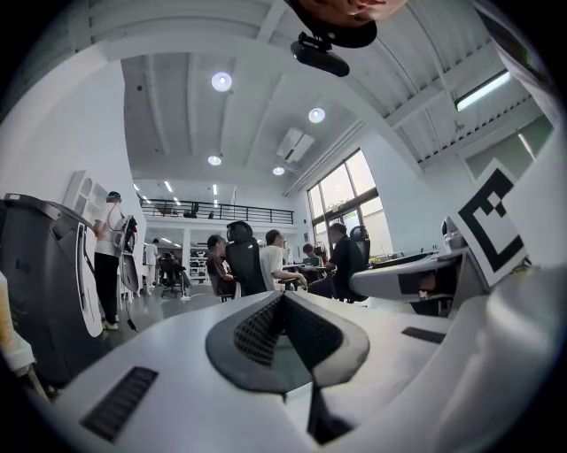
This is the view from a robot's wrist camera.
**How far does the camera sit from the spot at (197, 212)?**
About 5.678 meters.

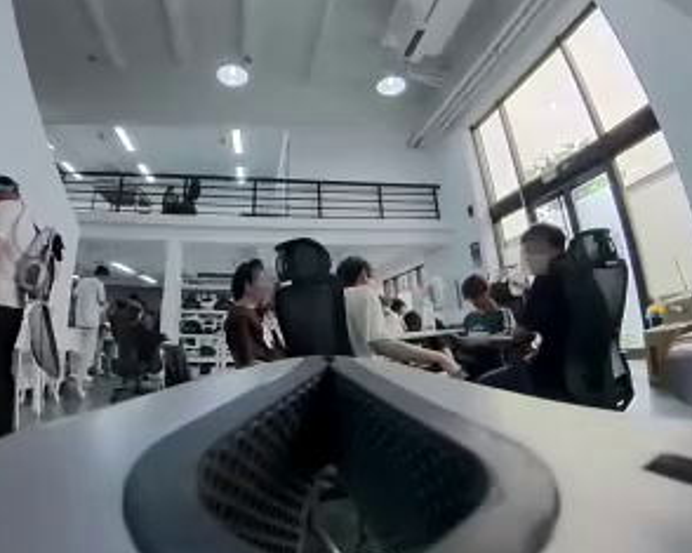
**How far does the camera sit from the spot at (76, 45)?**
About 4.660 meters.

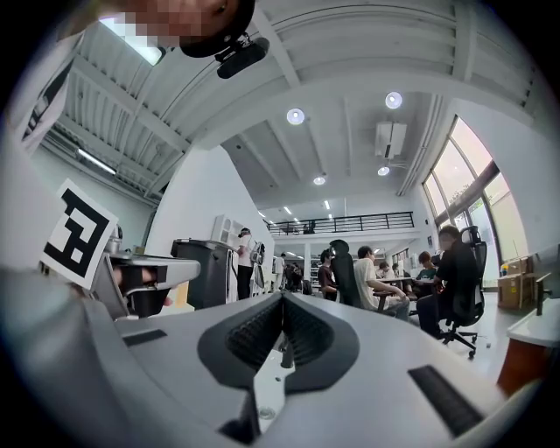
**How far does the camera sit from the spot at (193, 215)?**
About 2.258 meters.

